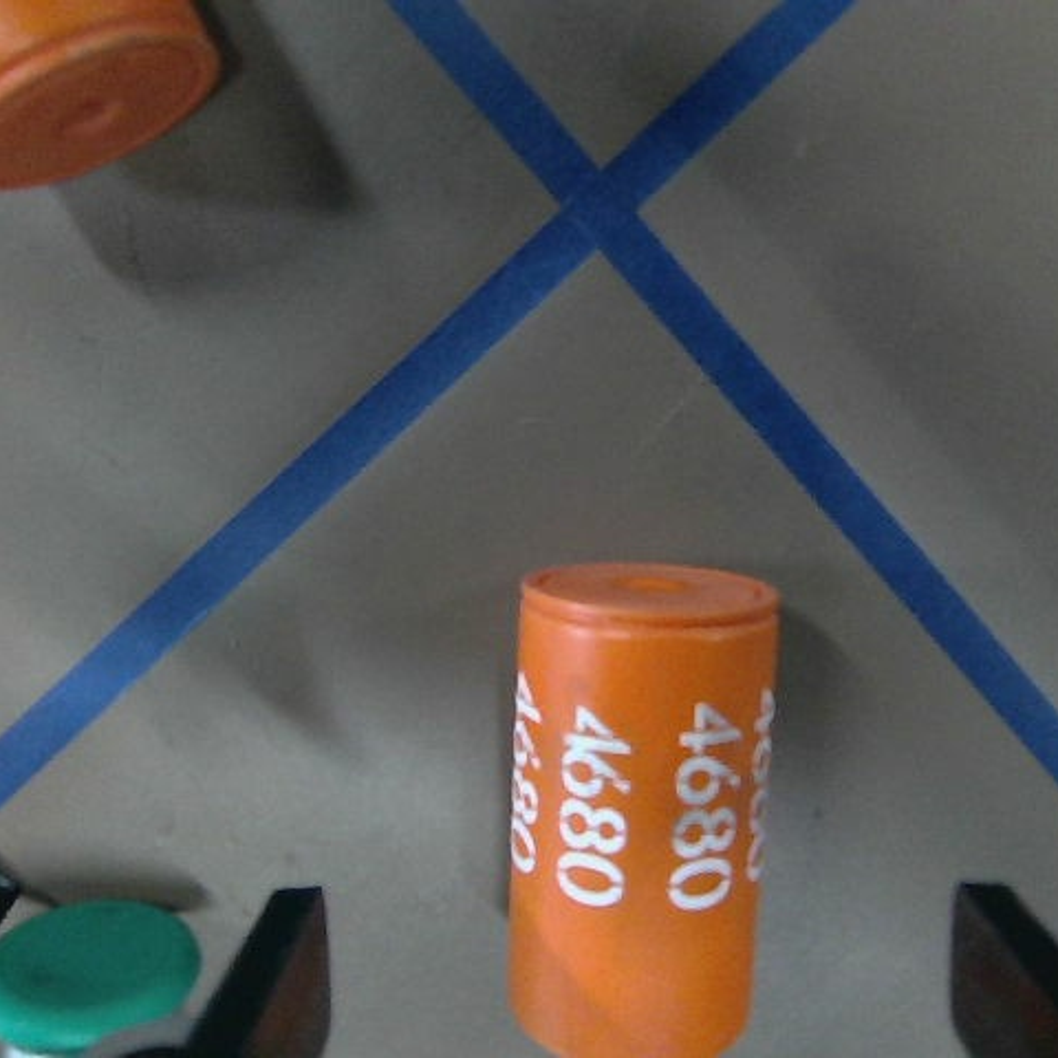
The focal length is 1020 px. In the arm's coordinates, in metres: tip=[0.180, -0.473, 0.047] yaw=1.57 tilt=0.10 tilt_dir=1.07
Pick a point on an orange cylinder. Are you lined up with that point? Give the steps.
Orange cylinder: pixel (644, 704)
Spot straight below the gripper: (638, 879)
Error right in the image ~ 0.001 m
Error up in the image ~ 0.029 m
Image right, in the arm's axes = (cos(yaw), sin(yaw)) = (cos(1.57), sin(1.57)) = (0.001, 1.000)
Image up, in the arm's axes = (-sin(yaw), cos(yaw)) = (-1.000, 0.001)
Move = error right * image right + error up * image up = 0.001 * (0.001, 1.000) + 0.029 * (-1.000, 0.001) = (-0.029, 0.001) m
Target = tip + move = (0.180, -0.473) + (-0.029, 0.001) = (0.151, -0.472) m
Length of the move = sqrt((-0.029)**2 + 0.001**2) = 0.029 m
Lined up (within 0.02 m)? 0.029 >= 0.02, so no
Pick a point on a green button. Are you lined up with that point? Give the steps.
Green button: pixel (87, 970)
Spot straight below the gripper: (638, 879)
Error right in the image ~ -0.095 m
Error up in the image ~ -0.022 m
Image right, in the arm's axes = (cos(yaw), sin(yaw)) = (cos(1.57), sin(1.57)) = (0.001, 1.000)
Image up, in the arm's axes = (-sin(yaw), cos(yaw)) = (-1.000, 0.001)
Move = error right * image right + error up * image up = -0.095 * (0.001, 1.000) + (-0.022) * (-1.000, 0.001) = (0.022, -0.095) m
Target = tip + move = (0.180, -0.473) + (0.022, -0.095) = (0.202, -0.568) m
Length of the move = sqrt(0.022**2 + (-0.095)**2) = 0.098 m
Lined up (within 0.02 m)? 0.098 >= 0.02, so no
